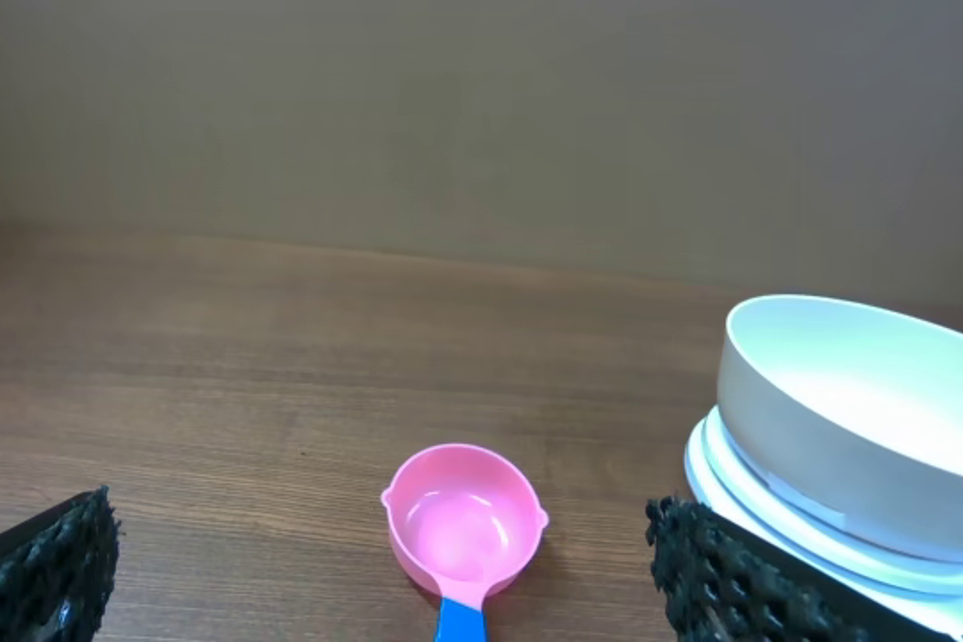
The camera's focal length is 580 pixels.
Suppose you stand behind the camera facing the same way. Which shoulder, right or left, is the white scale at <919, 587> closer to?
Right.

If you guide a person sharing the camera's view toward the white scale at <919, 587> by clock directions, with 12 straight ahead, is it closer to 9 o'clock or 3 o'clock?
3 o'clock.

